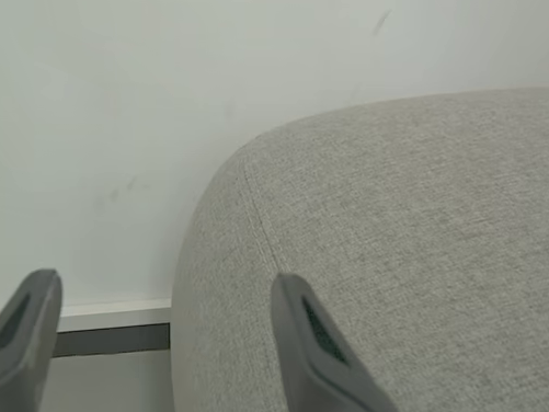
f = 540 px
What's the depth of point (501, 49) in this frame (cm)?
50.7

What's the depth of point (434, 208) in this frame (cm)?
22.8

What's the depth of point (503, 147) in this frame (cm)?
26.3

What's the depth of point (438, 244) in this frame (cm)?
21.1

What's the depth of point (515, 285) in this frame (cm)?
19.1

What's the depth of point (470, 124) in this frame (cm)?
28.5

